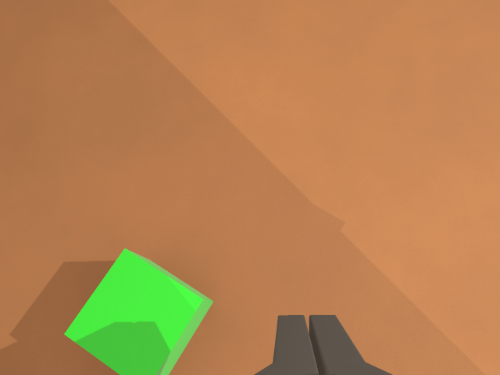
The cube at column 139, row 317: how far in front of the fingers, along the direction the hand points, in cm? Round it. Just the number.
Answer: 4
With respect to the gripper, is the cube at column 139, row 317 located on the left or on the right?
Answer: left
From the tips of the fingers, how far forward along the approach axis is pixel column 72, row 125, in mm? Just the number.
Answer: 115
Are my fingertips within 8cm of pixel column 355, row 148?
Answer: nope
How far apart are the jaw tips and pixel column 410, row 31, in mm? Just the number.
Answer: 186
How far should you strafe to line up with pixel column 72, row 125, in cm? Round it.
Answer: 10 left
